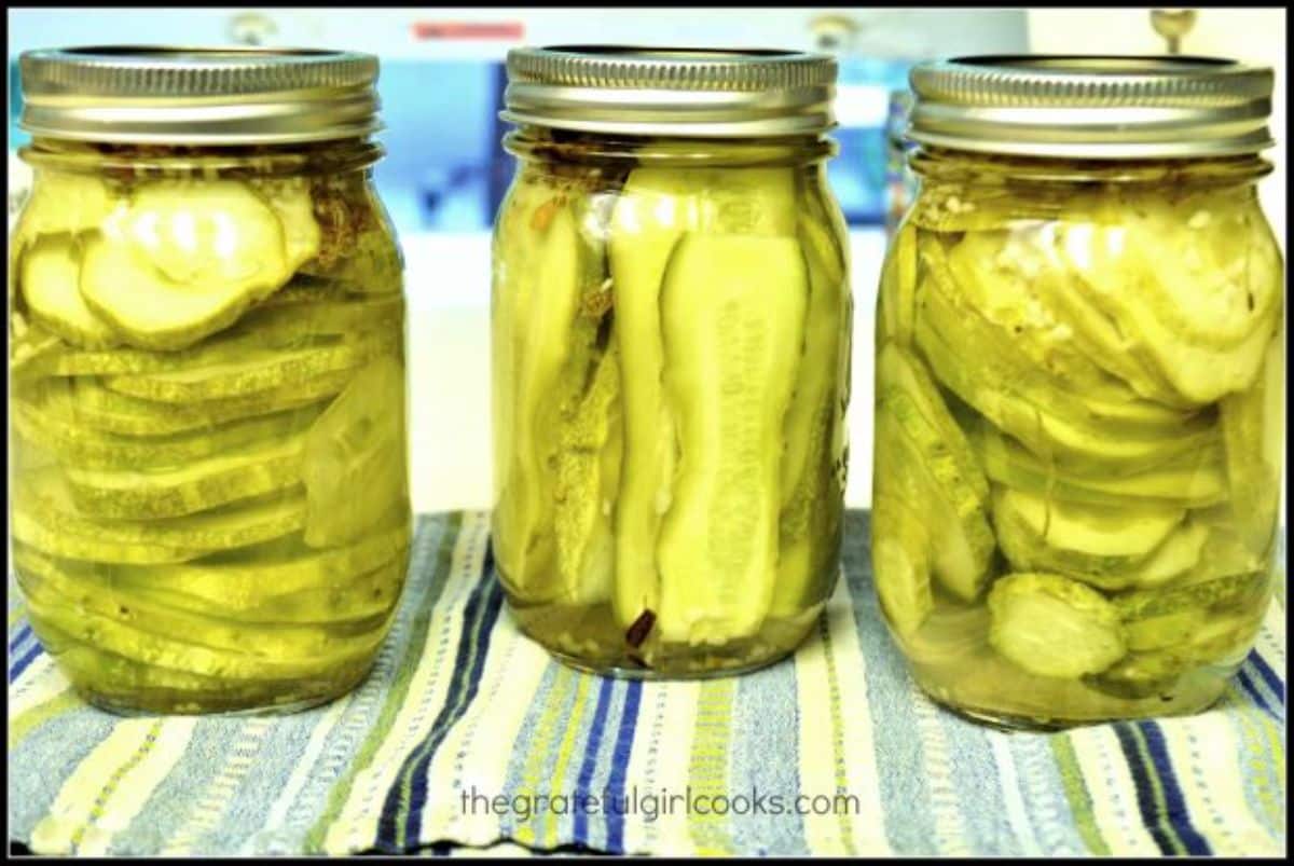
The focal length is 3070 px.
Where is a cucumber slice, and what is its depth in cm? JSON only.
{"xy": [638, 331], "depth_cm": 62.4}
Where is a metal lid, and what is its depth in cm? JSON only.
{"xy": [1092, 107], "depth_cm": 58.1}
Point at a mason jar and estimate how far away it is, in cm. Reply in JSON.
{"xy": [206, 374], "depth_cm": 60.0}
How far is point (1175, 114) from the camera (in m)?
0.581
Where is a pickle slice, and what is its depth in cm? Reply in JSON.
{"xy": [726, 427], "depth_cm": 63.0}
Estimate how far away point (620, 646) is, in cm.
65.1
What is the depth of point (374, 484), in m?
0.632
